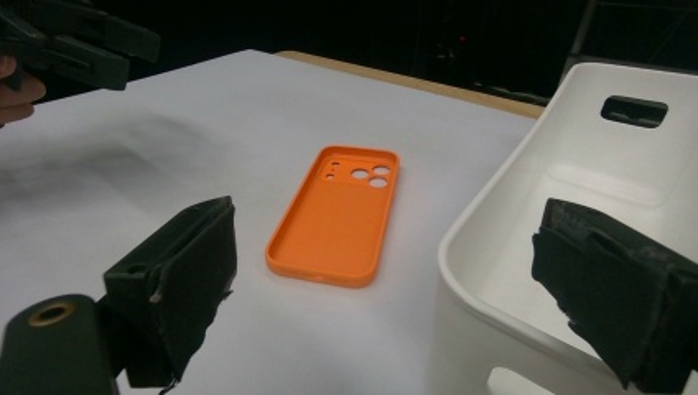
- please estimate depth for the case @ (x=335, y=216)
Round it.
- Looks like 28 centimetres.
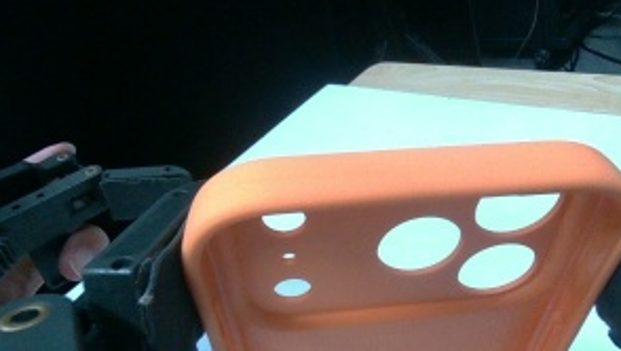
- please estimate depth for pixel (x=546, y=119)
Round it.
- Looks like 40 centimetres.
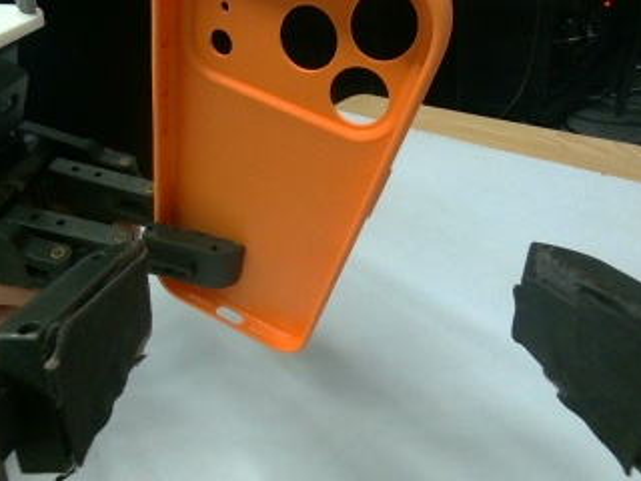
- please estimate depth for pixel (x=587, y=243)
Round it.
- Looks like 33 centimetres.
